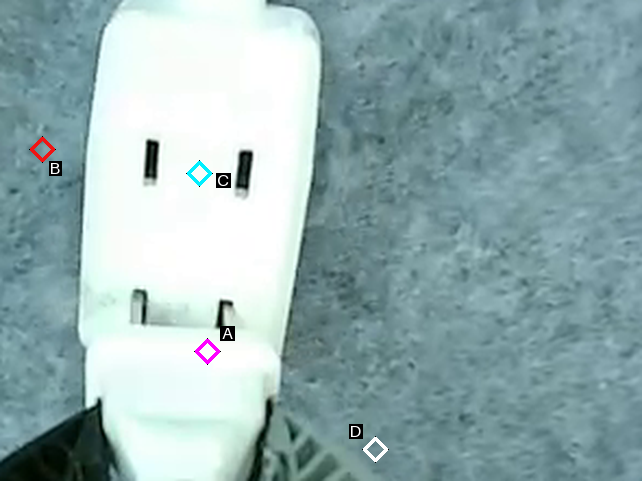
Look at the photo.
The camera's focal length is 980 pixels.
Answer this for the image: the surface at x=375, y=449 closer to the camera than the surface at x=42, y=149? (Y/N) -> N.
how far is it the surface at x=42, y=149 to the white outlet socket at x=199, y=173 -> 32 mm.
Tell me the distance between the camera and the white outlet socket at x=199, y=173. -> 128 mm.
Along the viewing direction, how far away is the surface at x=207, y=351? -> 128 mm.
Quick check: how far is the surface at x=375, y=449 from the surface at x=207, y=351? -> 58 mm.
